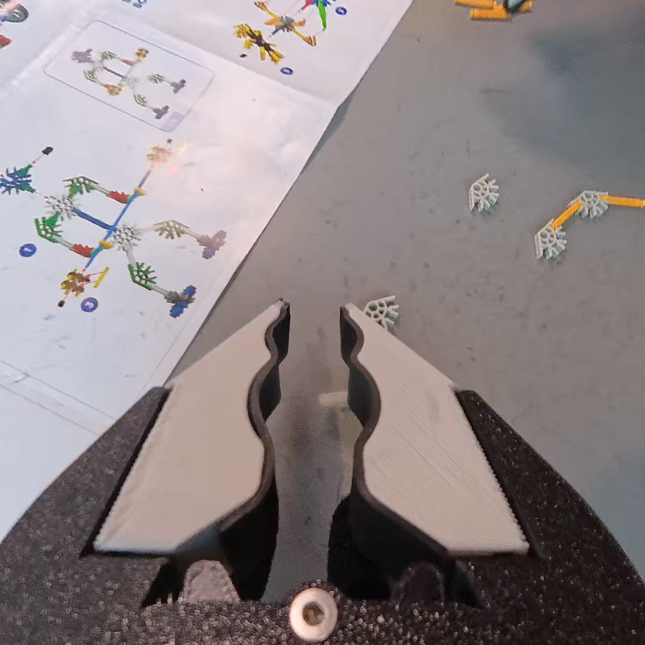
Comparing how far the spot at pixel (227, 217) and the spot at pixel (629, 68) are from the camera, the nearer is the spot at pixel (227, 217).
The depth of the spot at pixel (205, 176) is 20.5 centimetres.
The spot at pixel (22, 463) has a depth from the camera of 14.8 centimetres.
The spot at pixel (629, 68) and the spot at pixel (22, 463) are 37.9 centimetres apart.
Relative to the camera, the spot at pixel (625, 194) sits at a depth of 22.6 centimetres.
The Euclidean distance from the spot at pixel (205, 176) to the spot at pixel (566, 614) measures 20.7 centimetres.
